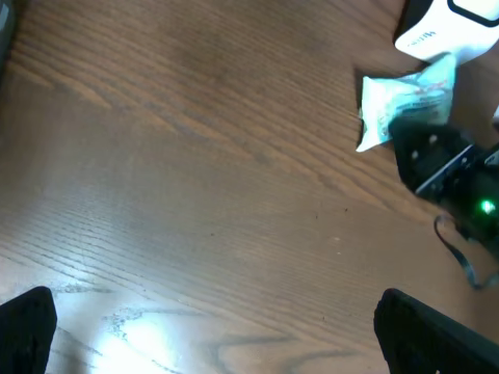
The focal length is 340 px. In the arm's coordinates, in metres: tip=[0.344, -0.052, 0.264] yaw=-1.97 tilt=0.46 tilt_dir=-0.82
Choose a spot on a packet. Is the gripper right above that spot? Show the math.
Packet: at (403, 104)
Spot straight below the gripper: (161, 208)
Error right in the picture ≈ 0.274 m
Error up in the picture ≈ 0.121 m
Picture right, in the arm's axes = (cos(yaw), sin(yaw)) = (cos(-1.97), sin(-1.97)) = (-0.389, -0.921)
Picture up, in the arm's axes = (-sin(yaw), cos(yaw)) = (0.921, -0.389)
Move = error right × picture right + error up × picture up = 0.274 × (-0.389, -0.921) + 0.121 × (0.921, -0.389) = (0.005, -0.299) m
Target = tip + move = (0.344, -0.052) + (0.005, -0.299) = (0.349, -0.351) m
Length of the move = √(0.005² + (-0.299)²) = 0.299 m
Lined up (within 0.02 m)? 0.299 ≥ 0.02, so no
